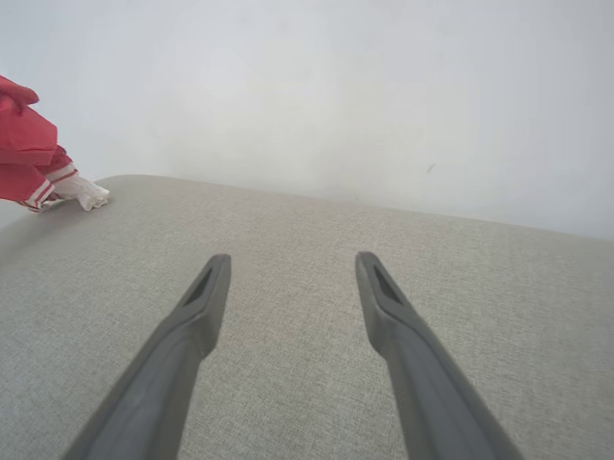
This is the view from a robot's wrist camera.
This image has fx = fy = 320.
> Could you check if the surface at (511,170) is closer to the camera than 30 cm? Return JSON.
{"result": false}
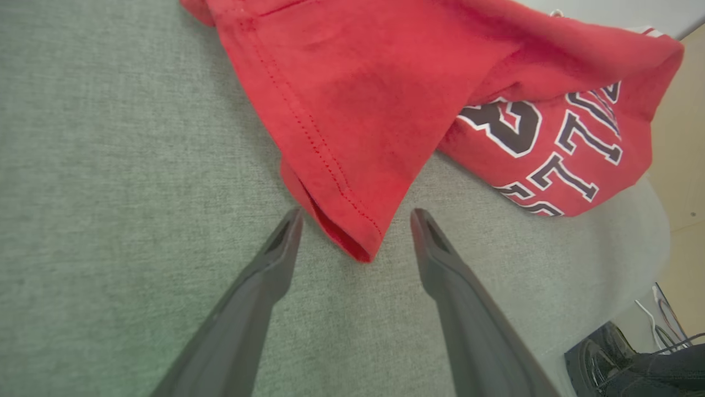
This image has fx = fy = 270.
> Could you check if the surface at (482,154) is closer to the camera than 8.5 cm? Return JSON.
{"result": false}
